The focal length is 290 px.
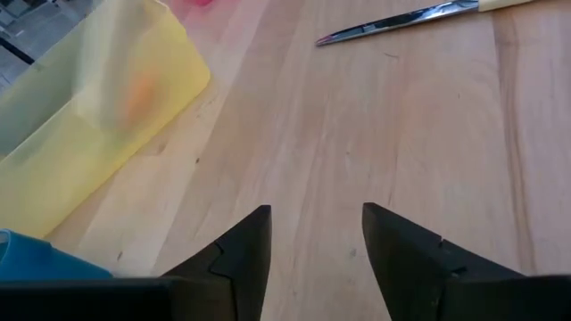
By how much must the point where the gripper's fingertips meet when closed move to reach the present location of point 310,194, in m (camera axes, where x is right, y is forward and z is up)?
(0.003, 0.052, 0.002)

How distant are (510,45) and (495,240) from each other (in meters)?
0.111

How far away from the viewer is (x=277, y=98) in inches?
8.52

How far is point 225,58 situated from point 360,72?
5.79 inches

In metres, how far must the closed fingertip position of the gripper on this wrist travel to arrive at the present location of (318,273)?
0.044

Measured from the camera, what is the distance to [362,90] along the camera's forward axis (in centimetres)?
18.5

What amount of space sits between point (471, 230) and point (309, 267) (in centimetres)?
7.3

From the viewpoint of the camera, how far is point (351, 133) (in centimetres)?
17.2

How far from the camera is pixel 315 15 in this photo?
0.832 ft

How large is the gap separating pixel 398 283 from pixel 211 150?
0.559 ft

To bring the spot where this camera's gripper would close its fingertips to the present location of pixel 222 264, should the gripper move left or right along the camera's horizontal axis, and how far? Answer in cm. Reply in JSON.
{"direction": "left", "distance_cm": 2.4}

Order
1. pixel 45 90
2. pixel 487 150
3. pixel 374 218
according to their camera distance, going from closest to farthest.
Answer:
1. pixel 374 218
2. pixel 487 150
3. pixel 45 90

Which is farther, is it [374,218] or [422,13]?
[422,13]

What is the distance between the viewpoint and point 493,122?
139mm

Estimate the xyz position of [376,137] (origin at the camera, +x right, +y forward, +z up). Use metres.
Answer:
(0.050, 0.163, 0.014)

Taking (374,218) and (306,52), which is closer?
(374,218)

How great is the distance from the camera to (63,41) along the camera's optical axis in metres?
0.329

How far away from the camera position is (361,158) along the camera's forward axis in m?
0.160

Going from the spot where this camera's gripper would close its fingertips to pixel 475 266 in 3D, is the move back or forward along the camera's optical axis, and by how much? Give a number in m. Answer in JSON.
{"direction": "back", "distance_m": 0.049}

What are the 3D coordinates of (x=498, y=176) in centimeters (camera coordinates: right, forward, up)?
(9.3, 12.6, -0.6)

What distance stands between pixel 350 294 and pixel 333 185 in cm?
5.6

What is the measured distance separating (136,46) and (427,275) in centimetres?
23.7

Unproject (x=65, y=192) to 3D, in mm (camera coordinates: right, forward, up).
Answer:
(-187, 241, -24)

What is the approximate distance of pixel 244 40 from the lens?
0.284m

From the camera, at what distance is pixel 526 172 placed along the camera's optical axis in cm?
12.2

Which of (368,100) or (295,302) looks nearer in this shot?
(295,302)

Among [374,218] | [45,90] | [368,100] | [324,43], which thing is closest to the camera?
[374,218]
